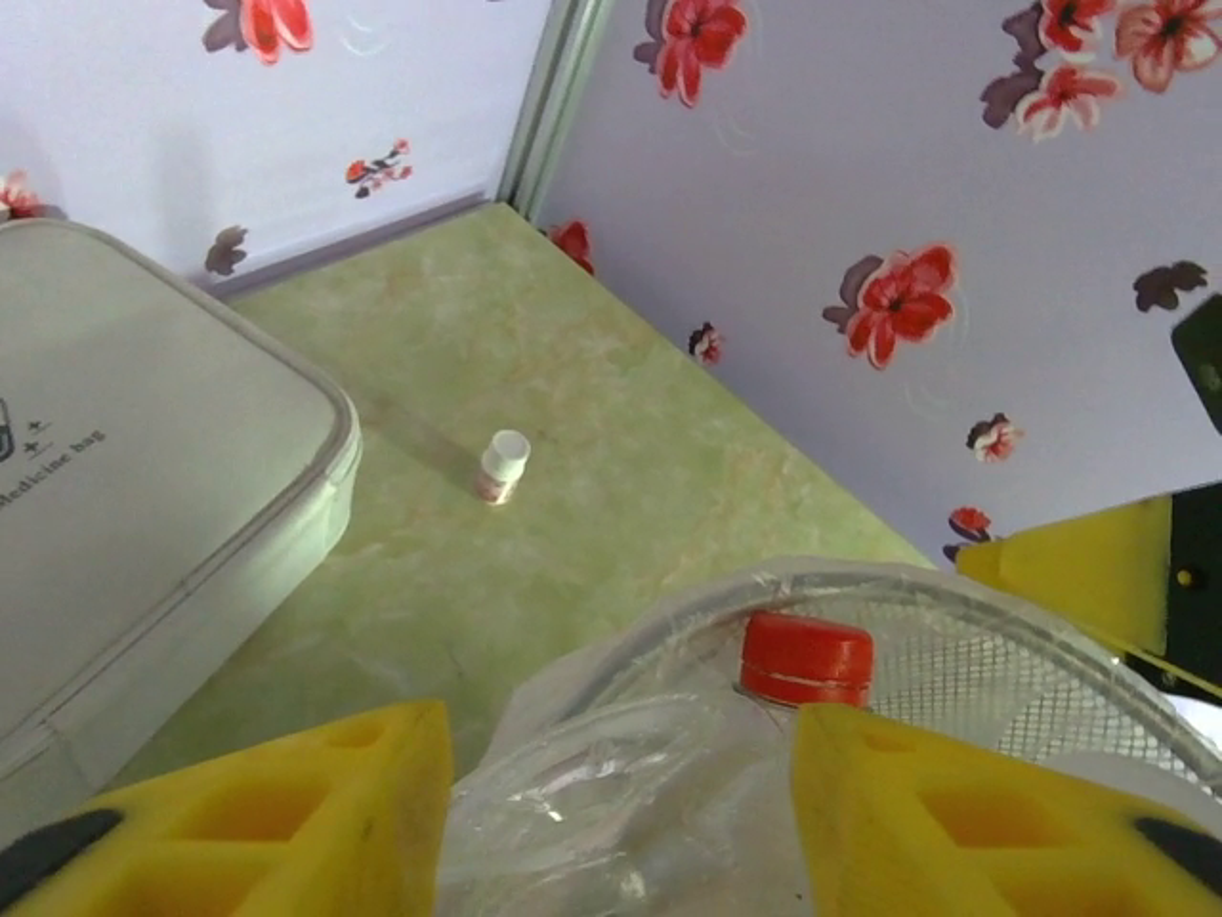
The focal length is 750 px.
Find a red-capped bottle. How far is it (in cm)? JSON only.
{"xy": [806, 660], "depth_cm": 16.8}
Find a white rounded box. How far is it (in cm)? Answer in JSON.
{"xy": [132, 478], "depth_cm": 34.0}
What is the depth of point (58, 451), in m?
0.335
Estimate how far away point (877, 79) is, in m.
0.546
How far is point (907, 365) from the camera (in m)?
0.633
